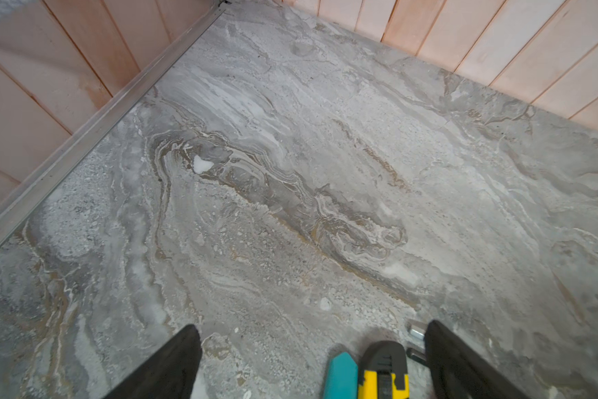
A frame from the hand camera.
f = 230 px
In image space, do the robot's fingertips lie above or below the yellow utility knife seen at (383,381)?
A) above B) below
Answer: A
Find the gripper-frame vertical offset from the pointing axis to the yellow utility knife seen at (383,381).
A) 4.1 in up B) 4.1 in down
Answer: B
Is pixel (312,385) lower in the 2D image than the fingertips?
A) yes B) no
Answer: A
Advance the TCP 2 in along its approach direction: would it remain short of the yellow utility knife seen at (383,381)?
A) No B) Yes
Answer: A
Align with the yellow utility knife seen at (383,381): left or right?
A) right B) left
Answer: A
